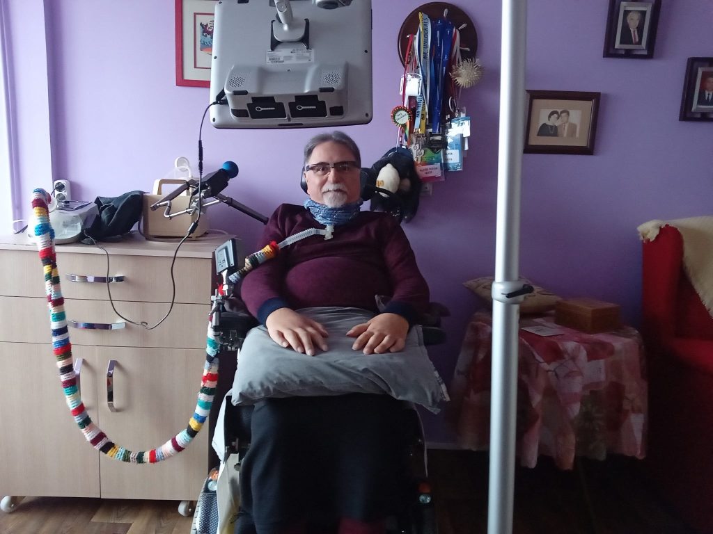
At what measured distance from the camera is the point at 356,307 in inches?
51.2

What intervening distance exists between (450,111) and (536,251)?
2.16 ft

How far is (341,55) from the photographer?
3.50 ft

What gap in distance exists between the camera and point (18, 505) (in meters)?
1.49

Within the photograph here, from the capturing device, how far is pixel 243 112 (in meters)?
1.12

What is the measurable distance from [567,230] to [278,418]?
1402 mm

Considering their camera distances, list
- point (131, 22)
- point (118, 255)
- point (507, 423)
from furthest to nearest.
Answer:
point (131, 22)
point (118, 255)
point (507, 423)

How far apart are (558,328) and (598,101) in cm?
89

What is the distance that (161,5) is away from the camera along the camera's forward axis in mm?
1707

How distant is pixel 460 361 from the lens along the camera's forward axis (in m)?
1.66

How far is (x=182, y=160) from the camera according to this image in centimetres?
176

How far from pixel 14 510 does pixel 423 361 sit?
56.4 inches

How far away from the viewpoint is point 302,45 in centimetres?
107

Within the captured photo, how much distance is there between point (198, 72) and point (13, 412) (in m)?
1.31

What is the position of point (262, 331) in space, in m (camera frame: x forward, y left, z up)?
(1.16, 0.24, -0.16)

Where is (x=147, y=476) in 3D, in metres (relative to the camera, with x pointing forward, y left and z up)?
(1.43, 0.65, -0.66)

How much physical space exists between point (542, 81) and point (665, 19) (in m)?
0.52

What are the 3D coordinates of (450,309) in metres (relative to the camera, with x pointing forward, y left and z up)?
(1.88, -0.39, -0.18)

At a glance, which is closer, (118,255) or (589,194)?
(118,255)

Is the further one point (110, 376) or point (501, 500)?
point (110, 376)

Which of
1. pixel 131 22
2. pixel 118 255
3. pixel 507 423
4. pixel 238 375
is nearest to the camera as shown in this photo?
pixel 507 423

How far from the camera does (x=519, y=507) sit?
1546mm

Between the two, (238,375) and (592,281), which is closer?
(238,375)
